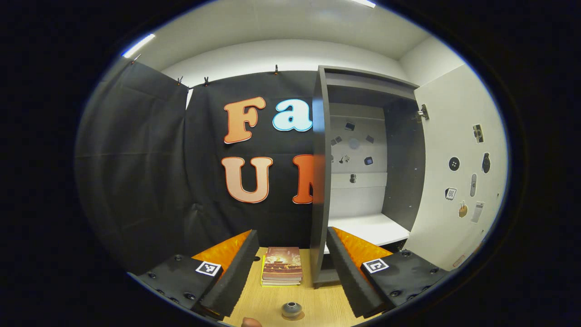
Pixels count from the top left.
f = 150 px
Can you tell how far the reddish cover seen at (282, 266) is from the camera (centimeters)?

approx. 50.0 centimeters

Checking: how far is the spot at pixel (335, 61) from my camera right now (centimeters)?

approx. 95.4 centimeters

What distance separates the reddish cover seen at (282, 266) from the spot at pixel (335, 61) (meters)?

approx. 1.707 meters

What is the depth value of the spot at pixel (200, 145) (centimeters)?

approx. 84.2 centimeters

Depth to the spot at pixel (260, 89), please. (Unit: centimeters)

approx. 83.2 centimeters

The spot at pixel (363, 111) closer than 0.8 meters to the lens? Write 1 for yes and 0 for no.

1

